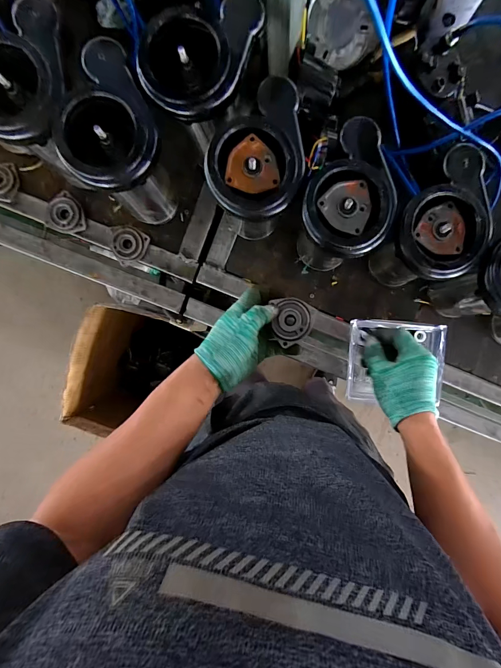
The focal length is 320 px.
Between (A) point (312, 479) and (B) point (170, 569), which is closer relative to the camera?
(B) point (170, 569)

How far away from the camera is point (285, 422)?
37.0 centimetres

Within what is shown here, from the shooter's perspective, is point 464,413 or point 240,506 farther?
point 464,413

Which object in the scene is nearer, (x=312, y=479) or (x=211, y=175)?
(x=312, y=479)

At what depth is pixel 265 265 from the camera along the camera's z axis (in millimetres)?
608

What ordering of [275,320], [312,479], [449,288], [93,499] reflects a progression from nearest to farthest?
1. [312,479]
2. [93,499]
3. [275,320]
4. [449,288]

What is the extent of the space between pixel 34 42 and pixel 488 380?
844 millimetres

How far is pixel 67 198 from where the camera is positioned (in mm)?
618

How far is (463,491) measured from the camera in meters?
0.326

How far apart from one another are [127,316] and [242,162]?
866 mm

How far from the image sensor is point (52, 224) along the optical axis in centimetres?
62.5

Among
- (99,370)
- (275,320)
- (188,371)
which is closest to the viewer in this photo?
(188,371)

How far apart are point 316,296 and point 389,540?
426 mm

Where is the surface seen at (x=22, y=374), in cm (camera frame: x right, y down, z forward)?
(-100.2, 19.5, 155.1)

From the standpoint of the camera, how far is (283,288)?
587 millimetres

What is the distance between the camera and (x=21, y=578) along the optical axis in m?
0.249

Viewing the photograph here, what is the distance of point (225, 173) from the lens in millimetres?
427

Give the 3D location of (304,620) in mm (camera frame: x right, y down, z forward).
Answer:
(32, 168, 172)

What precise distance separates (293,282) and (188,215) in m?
0.222

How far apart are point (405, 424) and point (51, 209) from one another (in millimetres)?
671

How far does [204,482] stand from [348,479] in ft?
0.448

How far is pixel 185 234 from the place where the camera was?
61.0 centimetres

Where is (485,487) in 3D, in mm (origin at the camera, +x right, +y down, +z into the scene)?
(1135, 748, 1369)
